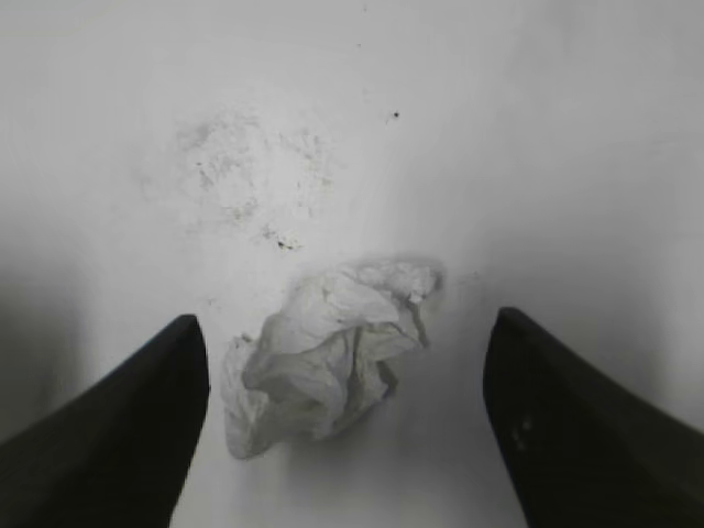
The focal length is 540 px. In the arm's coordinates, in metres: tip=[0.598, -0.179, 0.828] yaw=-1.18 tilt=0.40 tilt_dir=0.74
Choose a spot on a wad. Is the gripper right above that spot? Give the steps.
Wad: pixel (325, 358)
Spot straight below the gripper: (368, 319)
Gap right in the image ≈ -0.012 m
Gap up in the image ≈ -0.011 m
Image right, in the arm's axes = (cos(yaw), sin(yaw)) = (cos(-1.18), sin(-1.18)) = (0.381, -0.925)
Image up, in the arm's axes = (-sin(yaw), cos(yaw)) = (0.925, 0.381)
Move = gap right × image right + gap up × image up = -0.012 × (0.381, -0.925) + (-0.011) × (0.925, 0.381) = (-0.015, 0.007) m
Target = tip + move = (0.598, -0.179) + (-0.015, 0.007) = (0.583, -0.172) m
Length of the move = √((-0.015)² + 0.007²) = 0.017 m
Lined up (within 0.02 m)? 0.017 < 0.02, so yes
